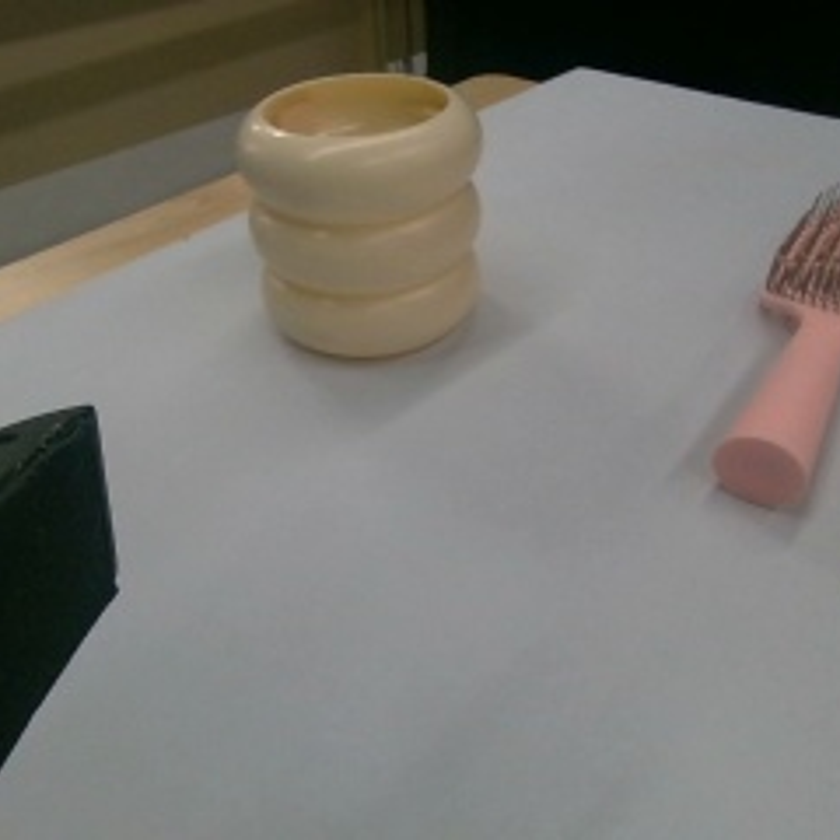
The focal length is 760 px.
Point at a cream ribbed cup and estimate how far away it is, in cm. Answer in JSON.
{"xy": [358, 145], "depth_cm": 28.4}
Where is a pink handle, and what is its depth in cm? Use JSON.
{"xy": [764, 460], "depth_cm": 25.3}
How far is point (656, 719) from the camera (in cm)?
21.0
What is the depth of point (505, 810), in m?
0.194
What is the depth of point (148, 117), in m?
1.542
